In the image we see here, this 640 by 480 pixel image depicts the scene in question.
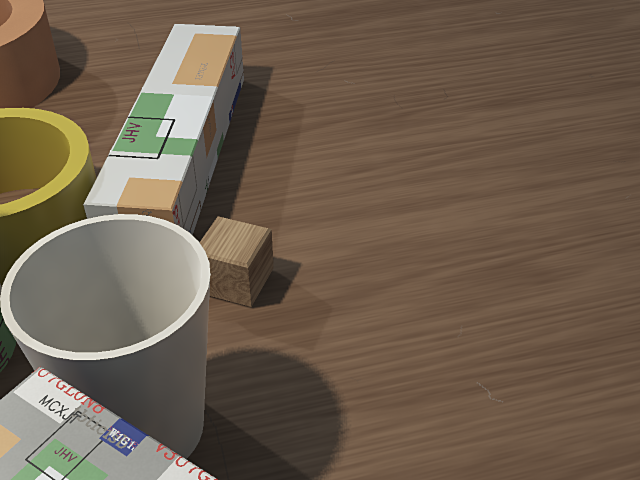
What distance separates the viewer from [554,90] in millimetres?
533

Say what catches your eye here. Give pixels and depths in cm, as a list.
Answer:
- box (174,129): 42.8 cm

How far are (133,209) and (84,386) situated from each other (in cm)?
13.4

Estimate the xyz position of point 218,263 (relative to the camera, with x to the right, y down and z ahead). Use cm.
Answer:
(-4.7, 1.1, 37.2)

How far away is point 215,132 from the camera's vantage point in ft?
1.52

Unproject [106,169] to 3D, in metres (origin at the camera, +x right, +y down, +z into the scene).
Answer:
(-0.107, -0.035, 0.401)

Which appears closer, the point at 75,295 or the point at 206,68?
the point at 75,295

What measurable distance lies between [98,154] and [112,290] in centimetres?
18.3

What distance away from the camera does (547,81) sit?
54.1 centimetres

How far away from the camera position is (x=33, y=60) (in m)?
0.50

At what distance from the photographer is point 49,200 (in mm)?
372

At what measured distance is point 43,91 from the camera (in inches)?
20.52

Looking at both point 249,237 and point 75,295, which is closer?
point 75,295

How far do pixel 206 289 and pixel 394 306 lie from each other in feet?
0.45

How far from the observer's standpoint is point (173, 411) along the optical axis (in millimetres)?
291

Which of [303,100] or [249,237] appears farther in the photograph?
[303,100]

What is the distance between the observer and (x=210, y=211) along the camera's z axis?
0.44m

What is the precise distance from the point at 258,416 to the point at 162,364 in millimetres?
84
